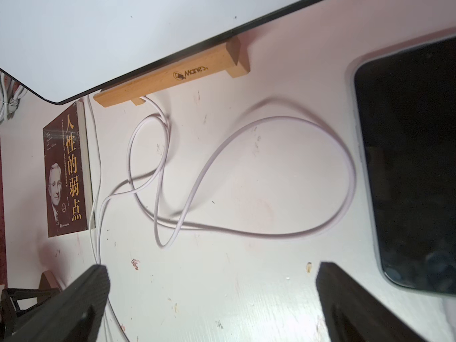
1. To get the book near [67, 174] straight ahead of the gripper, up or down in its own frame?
down
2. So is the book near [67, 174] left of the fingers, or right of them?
left
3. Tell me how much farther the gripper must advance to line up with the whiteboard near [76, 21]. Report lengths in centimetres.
17.1 cm
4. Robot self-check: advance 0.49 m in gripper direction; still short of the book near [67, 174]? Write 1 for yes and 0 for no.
0
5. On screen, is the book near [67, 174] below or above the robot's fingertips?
above
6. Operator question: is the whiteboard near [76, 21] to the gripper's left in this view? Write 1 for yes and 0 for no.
1
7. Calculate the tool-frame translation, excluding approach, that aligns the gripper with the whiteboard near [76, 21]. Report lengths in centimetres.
left 12.5 cm / up 9.4 cm
